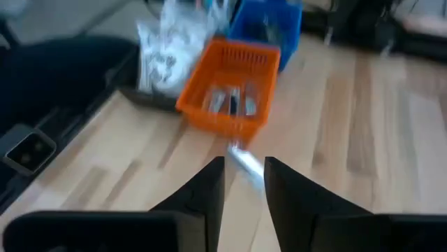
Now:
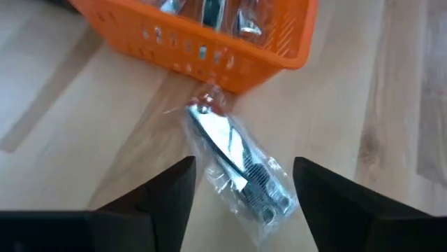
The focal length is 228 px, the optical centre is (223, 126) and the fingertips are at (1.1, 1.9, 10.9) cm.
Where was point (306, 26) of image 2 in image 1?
[266, 108]
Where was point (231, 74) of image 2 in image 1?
[241, 133]
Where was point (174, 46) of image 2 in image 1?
[219, 125]
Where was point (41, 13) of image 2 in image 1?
[164, 117]
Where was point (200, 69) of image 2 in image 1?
[230, 133]
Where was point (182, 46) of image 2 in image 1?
[222, 125]
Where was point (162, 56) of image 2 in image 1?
[214, 129]
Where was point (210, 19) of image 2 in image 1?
[233, 110]
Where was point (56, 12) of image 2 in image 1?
[170, 115]
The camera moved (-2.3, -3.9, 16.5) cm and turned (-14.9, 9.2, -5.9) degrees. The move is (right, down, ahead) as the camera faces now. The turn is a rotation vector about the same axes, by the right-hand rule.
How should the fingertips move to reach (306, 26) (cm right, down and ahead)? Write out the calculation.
Same point in image 1: (266, 108)
Lens distortion: small
Corrected for the turn = (266, 108) rotated by (14.9, -9.2, 5.9) degrees = (235, 49)
Disparity in x = 235 - 306 = -71 px
Pixels from centre = 235 - 223 = 12 px
Depth = (focal length · move right - pixels from centre · move ahead) / disparity = (228 · (-2.3) - 12 · 16.5) / (-71) = (-524.4 - 198) / (-71) = -722.4 / (-71) = 10.2 cm
Right of the camera = (x - centre x) · depth / focal length = (306 - 223) · 10.2 / 228 = 3.7 cm
Down from the camera = (y - centre y) · depth / focal length = (26 - 126) · 10.2 / 228 = -4.5 cm
Offset = (right, down, depth) - fingertips = (3.7, -4.5, 10.2) - (1.1, 1.9, 10.9) = (2.6, -6.4, -0.7) cm
If I closed now, would that point be between the fingertips? no
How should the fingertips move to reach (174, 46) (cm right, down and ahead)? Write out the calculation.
Same point in image 1: (219, 125)
Lens distortion: small, but the shift is too small to rely on once the turn is undone
Depth ≈ 10.5 cm
Right of the camera = (x - centre x) · depth / focal length = (174 - 223) · 10.5 / 228 = -2.3 cm
Down from the camera = (y - centre y) · depth / focal length = (46 - 126) · 10.5 / 228 = -3.7 cm
Offset = (right, down, depth) - fingertips = (-2.3, -3.7, 10.5) - (1.1, 1.9, 10.9) = (-3.4, -5.6, -0.4) cm
If I closed now, would that point be between the fingertips? no
